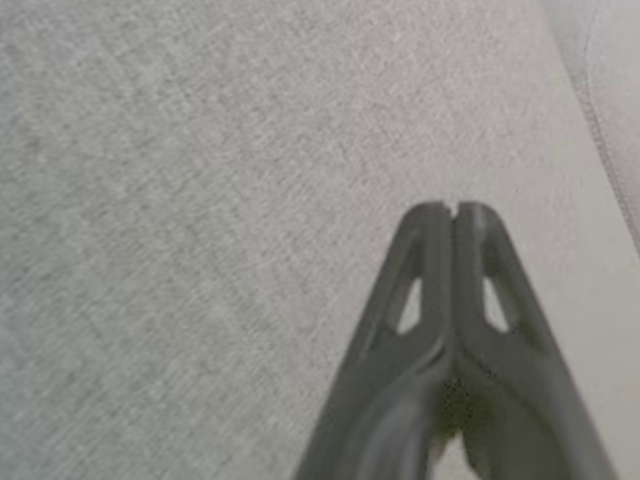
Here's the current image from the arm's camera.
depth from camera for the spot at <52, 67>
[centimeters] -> About 16.0 cm
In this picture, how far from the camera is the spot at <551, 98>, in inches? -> About 15.8 in
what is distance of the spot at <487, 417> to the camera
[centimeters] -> About 7.4 cm
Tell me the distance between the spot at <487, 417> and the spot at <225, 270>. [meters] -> About 0.118 m
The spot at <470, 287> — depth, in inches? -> About 3.4 in
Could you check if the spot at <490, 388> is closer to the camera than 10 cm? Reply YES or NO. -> YES
